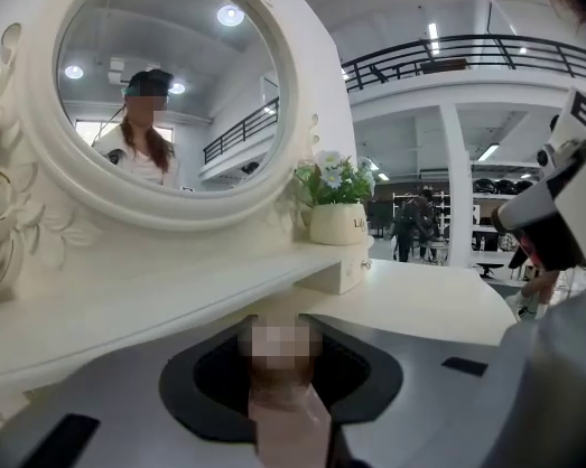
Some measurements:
The spot at pixel (241, 196) is how far from the camera?
About 23.4 cm.
The spot at pixel (353, 239) is how far from the camera?
About 30.4 cm.
The spot at pixel (382, 308) is how far from the camera?
About 24.1 cm.
The spot at pixel (415, 99) is how far from the camera?
About 173.6 cm.
The spot at pixel (408, 310) is how far from the camera?
About 22.4 cm.
